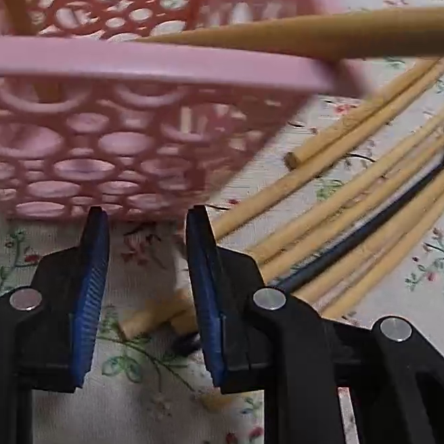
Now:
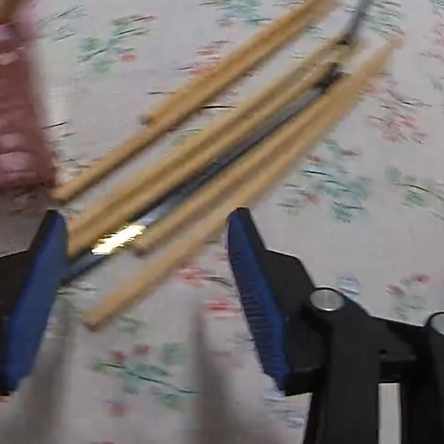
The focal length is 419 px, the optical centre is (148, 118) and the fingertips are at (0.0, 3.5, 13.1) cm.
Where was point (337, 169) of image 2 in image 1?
out of view
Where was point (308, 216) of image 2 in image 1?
[425, 294]
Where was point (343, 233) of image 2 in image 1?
out of view
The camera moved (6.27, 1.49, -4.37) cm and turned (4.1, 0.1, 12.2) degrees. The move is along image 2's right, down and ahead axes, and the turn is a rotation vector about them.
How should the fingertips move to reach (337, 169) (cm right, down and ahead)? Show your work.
In image 1: out of view, so can't triangulate
Estimated depth ≈ 19.8 cm
Right of the camera ≈ 9.7 cm
Down from the camera ≈ 2.6 cm
Offset = (right, down, depth) − fingertips = (9.7, 2.6, 19.8) − (0.0, 3.5, 13.1) = (9.7, -0.9, 6.7) cm
Would the fingertips close on that exact spot? no
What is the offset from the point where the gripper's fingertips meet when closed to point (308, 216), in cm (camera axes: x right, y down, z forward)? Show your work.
In image 1: (425, 294)
Lens distortion: too large to triangulate
Estimated depth ≈ 18.3 cm
Right of the camera ≈ 7.5 cm
Down from the camera ≈ 4.6 cm
Offset = (right, down, depth) − fingertips = (7.5, 4.6, 18.3) − (0.0, 3.5, 13.1) = (7.5, 1.1, 5.2) cm
Would the fingertips close on that exact spot? no
